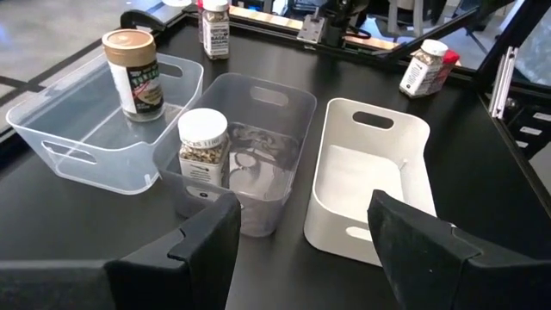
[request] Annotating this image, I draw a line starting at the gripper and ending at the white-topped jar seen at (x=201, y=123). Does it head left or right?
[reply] left
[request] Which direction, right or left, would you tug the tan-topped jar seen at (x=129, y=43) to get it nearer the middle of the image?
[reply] right
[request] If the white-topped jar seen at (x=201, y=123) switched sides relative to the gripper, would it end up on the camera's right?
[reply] yes
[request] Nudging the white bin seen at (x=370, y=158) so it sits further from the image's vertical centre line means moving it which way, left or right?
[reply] right
